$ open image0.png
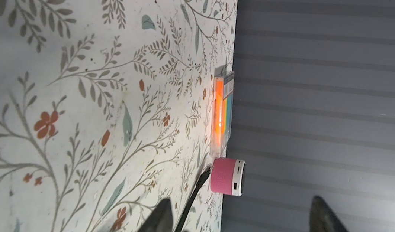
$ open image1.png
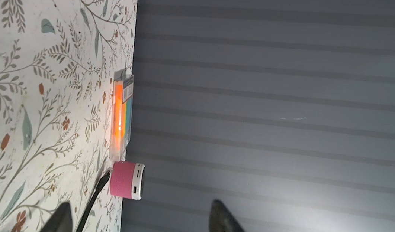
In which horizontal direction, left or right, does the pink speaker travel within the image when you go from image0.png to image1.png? left
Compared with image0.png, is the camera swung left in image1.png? no
